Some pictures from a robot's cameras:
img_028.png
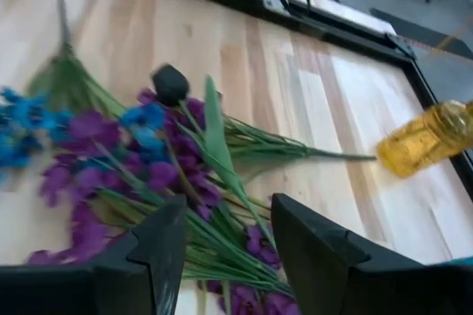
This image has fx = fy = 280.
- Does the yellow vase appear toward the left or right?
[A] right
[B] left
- A
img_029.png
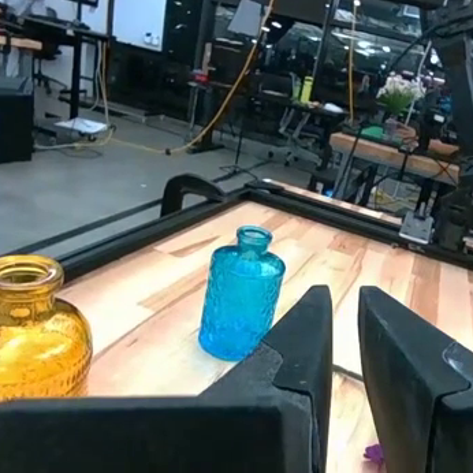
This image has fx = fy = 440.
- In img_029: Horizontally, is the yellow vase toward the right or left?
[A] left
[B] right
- A
